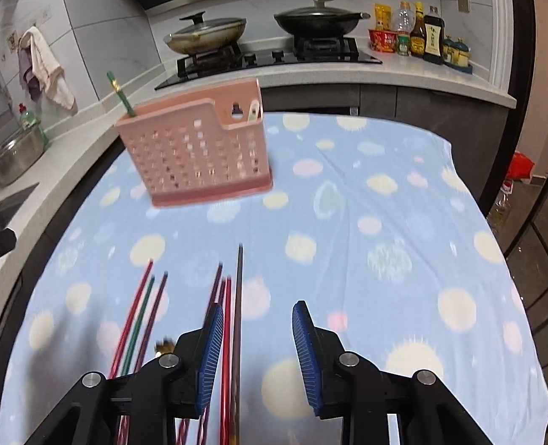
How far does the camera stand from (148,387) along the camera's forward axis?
58mm

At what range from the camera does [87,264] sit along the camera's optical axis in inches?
11.87

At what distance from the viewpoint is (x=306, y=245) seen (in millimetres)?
286

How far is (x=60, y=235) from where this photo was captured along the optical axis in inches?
16.04

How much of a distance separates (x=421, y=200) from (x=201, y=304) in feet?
1.006

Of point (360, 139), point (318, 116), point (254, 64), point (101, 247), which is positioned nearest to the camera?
point (101, 247)

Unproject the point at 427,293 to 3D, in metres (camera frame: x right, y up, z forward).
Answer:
(0.157, -0.068, 0.226)

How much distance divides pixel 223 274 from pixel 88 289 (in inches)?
7.44

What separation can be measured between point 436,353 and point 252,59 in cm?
88.3

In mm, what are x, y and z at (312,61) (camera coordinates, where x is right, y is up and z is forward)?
(126, 503, 701)

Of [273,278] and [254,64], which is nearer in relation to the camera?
[273,278]

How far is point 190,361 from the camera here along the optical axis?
0.243 feet

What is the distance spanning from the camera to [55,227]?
0.390 meters

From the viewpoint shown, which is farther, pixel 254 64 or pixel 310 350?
pixel 254 64

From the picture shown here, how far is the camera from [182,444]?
0.483 feet

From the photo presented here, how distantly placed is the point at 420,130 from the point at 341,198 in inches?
11.62

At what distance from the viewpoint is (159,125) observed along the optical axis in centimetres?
27.4

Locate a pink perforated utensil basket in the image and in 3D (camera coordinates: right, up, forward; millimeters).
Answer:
(196, 157), at (-96, 83, 313)
